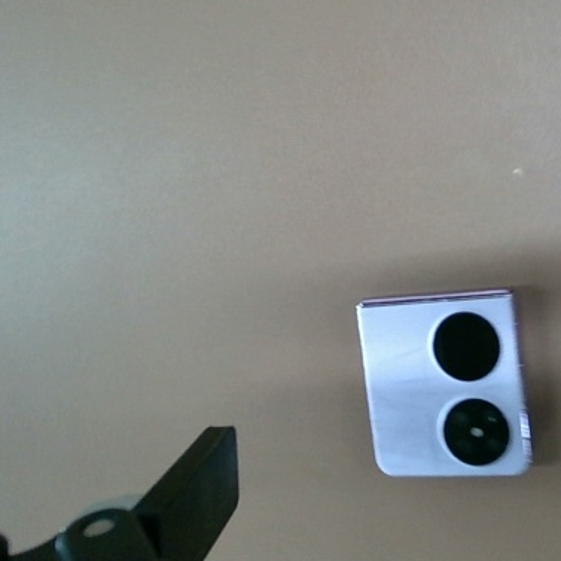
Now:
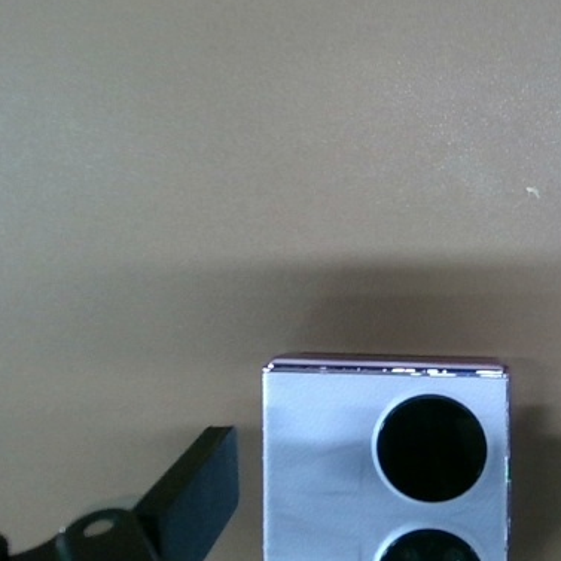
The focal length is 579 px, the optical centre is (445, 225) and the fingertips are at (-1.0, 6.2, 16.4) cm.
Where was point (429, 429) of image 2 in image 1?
[464, 334]
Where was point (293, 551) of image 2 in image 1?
[389, 419]
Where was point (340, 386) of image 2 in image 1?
[405, 312]
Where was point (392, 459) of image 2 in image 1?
[442, 355]
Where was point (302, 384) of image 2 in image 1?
[382, 313]
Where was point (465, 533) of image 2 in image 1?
[494, 400]
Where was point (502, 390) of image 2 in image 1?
[508, 304]
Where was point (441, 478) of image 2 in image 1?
[475, 365]
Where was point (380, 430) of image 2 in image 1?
[433, 337]
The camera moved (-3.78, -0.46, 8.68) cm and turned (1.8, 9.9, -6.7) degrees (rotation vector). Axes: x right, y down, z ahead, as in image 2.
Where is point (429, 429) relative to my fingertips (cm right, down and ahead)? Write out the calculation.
Match in image 1: (464, 334)
Lens distortion: small
Corrected for the turn = (464, 334) rotated by (-1.8, -9.9, 6.7) degrees = (349, 350)
Shift in x = 349 - 429 = -80 px
Pixels from centre = 349 - 445 = -96 px
Depth = (focal length * move right - pixels from centre * move ahead) / shift = (579 * (-3.78) - (-96) * 8.68) / (-80) = (-2188.62 - (-833.28)) / (-80) = -1355.34 / (-80) = 16.9 cm
Right of the camera = (x - centre x) * depth / focal length = (429 - 445) * 16.9 / 579 = -0.5 cm
Down from the camera = (y - centre y) * depth / focal length = (429 - 225) * 16.9 / 579 = 6.0 cm
Offset = (right, down, depth) - fingertips = (-0.5, 6.0, 16.9) - (-1.0, 6.2, 16.4) = (0.5, -0.2, 0.5) cm
Between the fingers? maybe
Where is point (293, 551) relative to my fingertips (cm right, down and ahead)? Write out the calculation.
Match in image 1: (389, 419)
Lens distortion: small
Corrected for the turn = (389, 419) rotated by (-1.8, -9.9, 6.7) degrees = (259, 433)
Shift in y = 433 - 551 = -118 px
Pixels from centre = 433 - 225 = 208 px
Depth = (focal length * move down - pixels from centre * move ahead) / shift = (579 * (-0.46) - 208 * 8.68) / (-118) = (-266.34 - 1805.44) / (-118) = -2071.78 / (-118) = 17.6 cm
Right of the camera = (x - centre x) * depth / focal length = (293 - 445) * 17.6 / 579 = -4.6 cm
Down from the camera = (y - centre y) * depth / focal length = (551 - 225) * 17.6 / 579 = 9.9 cm
Offset = (right, down, depth) - fingertips = (-4.6, 9.9, 17.6) - (-1.0, 6.2, 16.4) = (-3.6, 3.7, 1.2) cm
Between the fingers? no
